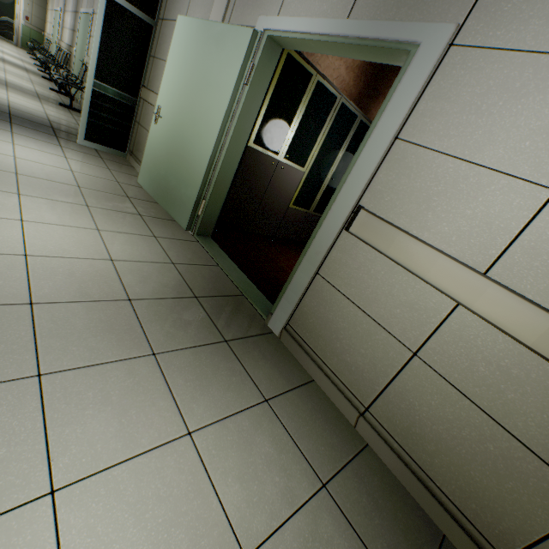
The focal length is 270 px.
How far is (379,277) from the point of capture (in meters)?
1.69

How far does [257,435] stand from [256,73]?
296 cm

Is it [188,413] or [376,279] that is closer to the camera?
[188,413]

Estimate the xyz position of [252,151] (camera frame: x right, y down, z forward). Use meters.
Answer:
(-0.26, -1.48, 3.29)

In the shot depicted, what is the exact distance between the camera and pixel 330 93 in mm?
3477

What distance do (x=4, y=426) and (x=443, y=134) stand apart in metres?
2.35

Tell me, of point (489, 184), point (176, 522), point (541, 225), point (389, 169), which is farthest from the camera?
point (389, 169)

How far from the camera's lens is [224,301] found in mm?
2344

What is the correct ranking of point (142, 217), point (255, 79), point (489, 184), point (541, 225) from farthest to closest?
1. point (142, 217)
2. point (255, 79)
3. point (489, 184)
4. point (541, 225)

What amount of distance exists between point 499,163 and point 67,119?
7003 millimetres

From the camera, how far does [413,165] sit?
1575 mm

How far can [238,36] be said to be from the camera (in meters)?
2.56

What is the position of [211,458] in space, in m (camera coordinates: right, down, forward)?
(-0.28, 0.82, 1.23)

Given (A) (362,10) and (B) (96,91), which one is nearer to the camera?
(A) (362,10)

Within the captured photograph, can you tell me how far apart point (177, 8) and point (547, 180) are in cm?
473

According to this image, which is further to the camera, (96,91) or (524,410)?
(96,91)

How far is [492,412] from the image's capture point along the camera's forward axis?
1302 mm

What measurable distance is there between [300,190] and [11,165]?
334 cm

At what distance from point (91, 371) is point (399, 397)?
5.42 feet

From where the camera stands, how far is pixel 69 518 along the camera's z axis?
0.88 m

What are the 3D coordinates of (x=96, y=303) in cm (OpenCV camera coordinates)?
(-111, 18, 171)

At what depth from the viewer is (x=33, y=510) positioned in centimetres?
86

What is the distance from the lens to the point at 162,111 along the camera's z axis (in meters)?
3.44
